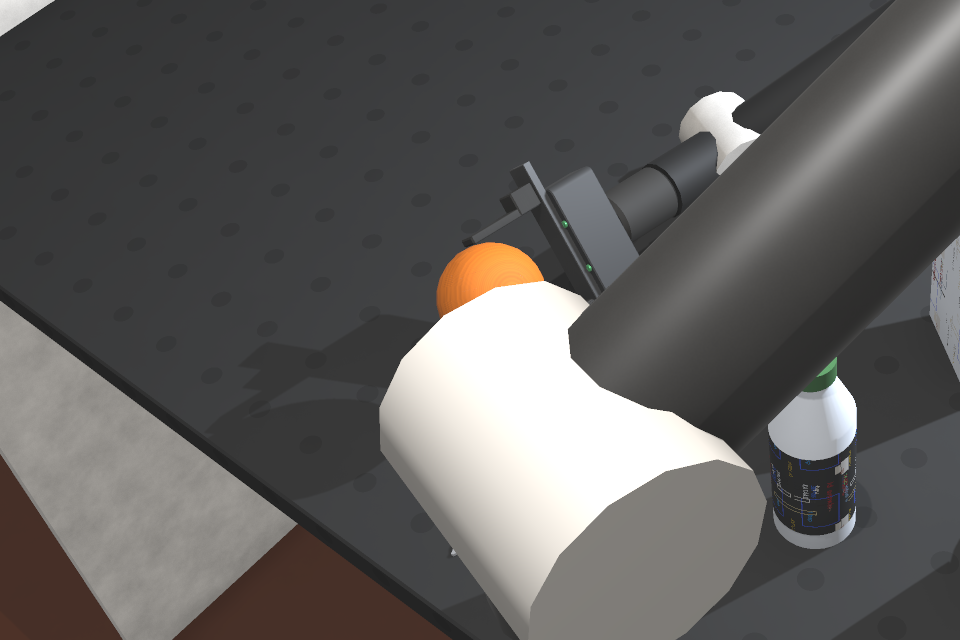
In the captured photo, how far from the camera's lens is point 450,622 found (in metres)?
0.957

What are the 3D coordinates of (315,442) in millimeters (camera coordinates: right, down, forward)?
(-119, 88, 1079)

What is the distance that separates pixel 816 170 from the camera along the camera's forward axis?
517mm

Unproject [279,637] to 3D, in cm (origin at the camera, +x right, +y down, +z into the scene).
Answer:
(-28.2, 44.7, 210.5)

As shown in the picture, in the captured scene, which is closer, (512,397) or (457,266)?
(512,397)

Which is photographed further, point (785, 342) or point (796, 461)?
point (796, 461)

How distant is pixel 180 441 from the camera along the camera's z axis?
197.6cm

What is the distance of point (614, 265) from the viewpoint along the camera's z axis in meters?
1.018

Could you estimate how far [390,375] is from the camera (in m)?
1.110

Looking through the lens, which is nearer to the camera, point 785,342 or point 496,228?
point 785,342

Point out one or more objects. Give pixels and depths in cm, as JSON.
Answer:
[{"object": "bottle", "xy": [815, 464], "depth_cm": 88.1}]

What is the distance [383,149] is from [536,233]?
0.184m

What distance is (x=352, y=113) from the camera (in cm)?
133.6

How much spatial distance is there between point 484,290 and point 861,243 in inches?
18.14

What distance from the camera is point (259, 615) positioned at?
213.7 cm

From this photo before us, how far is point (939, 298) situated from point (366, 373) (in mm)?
413

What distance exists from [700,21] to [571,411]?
89.3cm

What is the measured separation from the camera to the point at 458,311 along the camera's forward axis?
1.820 ft
